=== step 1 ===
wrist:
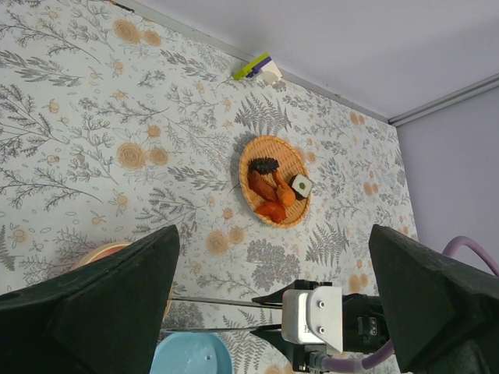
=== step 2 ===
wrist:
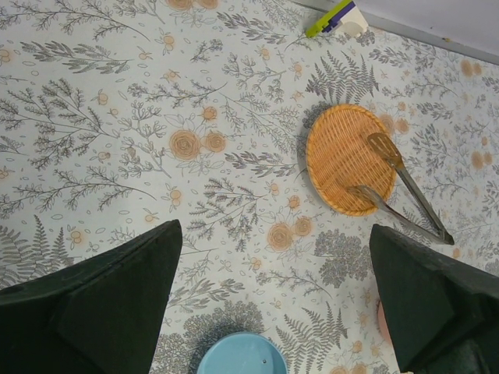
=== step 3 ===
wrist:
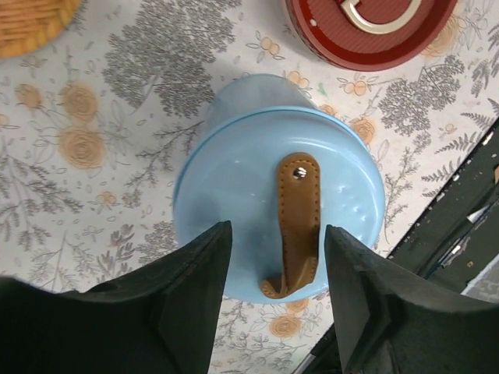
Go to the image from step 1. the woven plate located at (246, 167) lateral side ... left
